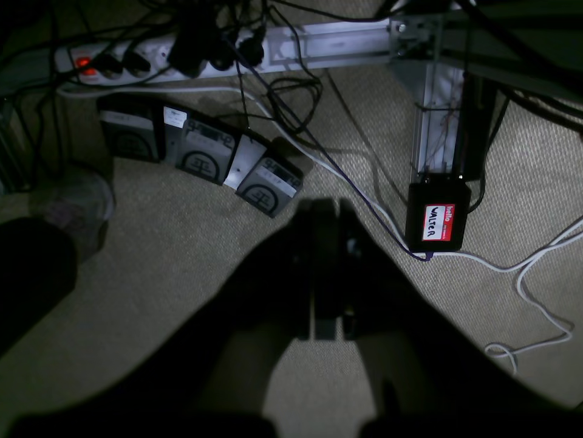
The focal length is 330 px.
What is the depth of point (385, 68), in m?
0.546
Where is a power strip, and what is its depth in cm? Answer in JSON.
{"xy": [125, 61], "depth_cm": 46.6}
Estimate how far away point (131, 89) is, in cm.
54.5
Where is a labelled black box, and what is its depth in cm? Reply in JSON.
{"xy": [437, 221], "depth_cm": 57.5}
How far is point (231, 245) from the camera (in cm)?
72.7
